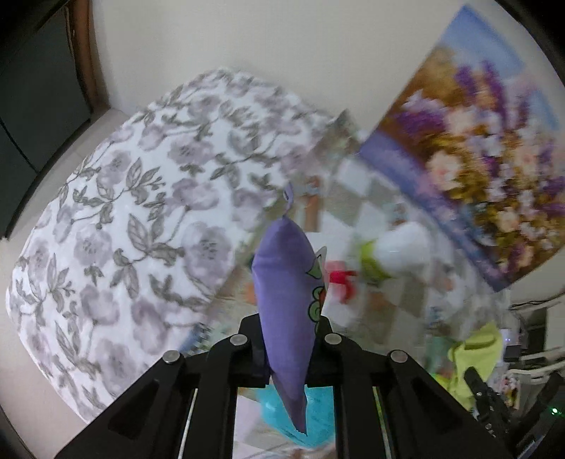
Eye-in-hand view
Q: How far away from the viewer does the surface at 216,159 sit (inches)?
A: Around 11.6 inches.
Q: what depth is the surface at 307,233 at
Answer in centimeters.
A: Around 29.0 centimeters.
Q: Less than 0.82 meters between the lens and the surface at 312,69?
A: Yep.
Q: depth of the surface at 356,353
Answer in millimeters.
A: Around 65 millimeters.
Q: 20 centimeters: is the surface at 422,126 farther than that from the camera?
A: Yep.
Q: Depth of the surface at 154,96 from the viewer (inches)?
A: Around 23.0 inches.
